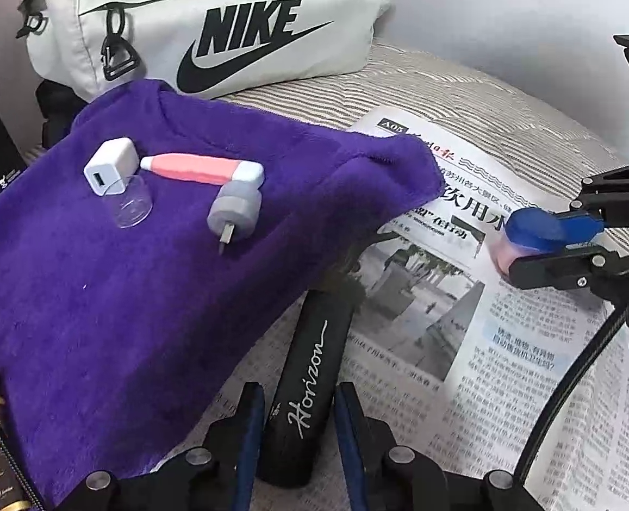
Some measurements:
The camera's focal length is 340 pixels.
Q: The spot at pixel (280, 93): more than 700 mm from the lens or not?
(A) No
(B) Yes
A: (A)
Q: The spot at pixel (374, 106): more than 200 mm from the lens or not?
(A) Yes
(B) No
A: (A)
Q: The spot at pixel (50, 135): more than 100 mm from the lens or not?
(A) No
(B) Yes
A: (B)
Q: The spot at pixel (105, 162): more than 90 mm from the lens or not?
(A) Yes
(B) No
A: (A)
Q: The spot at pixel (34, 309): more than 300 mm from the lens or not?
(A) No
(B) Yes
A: (A)
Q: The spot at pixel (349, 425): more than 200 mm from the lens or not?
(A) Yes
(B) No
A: (B)
